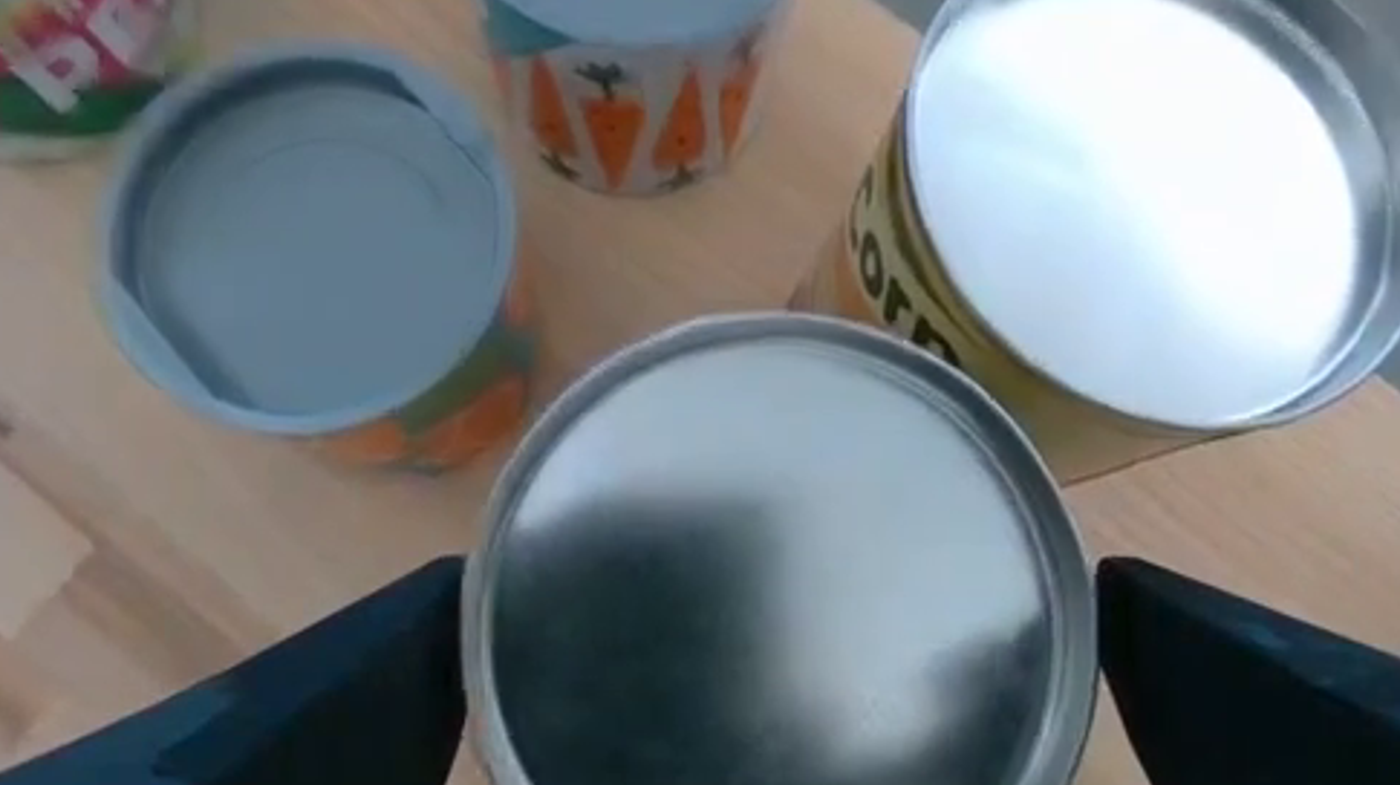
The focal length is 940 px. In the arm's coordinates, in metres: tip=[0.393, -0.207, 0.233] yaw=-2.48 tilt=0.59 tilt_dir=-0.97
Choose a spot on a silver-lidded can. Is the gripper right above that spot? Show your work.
Silver-lidded can: pixel (777, 584)
Spot straight below the gripper: (804, 587)
Offset right in the picture ≈ -0.005 m
Offset up in the picture ≈ 0.000 m
Picture right, in the arm's axes = (cos(yaw), sin(yaw)) = (cos(-2.48), sin(-2.48)) = (-0.789, -0.614)
Picture up, in the arm's axes = (-sin(yaw), cos(yaw)) = (0.614, -0.789)
Move = offset right × picture right + offset up × picture up = -0.005 × (-0.789, -0.614) + 0.000 × (0.614, -0.789) = (0.004, 0.003) m
New position = tip + move = (0.393, -0.207) + (0.004, 0.003) = (0.397, -0.204) m
Distance to move = √(0.004² + 0.003²) = 0.005 m
Lined up (within 0.02 m)? 0.005 < 0.02, so yes
